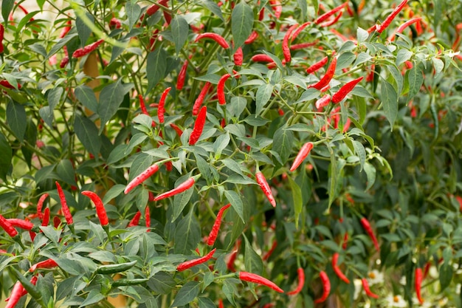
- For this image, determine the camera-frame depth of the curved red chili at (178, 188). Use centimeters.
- roughly 86.3 cm
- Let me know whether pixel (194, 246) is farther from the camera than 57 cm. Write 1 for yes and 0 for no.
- 1
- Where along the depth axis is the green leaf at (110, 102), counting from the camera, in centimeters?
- roughly 102.2 cm
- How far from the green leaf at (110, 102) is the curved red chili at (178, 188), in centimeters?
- roughly 20.4 cm
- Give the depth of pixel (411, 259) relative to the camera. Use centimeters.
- roughly 133.5 cm
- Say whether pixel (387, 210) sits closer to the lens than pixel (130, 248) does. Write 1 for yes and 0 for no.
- 0
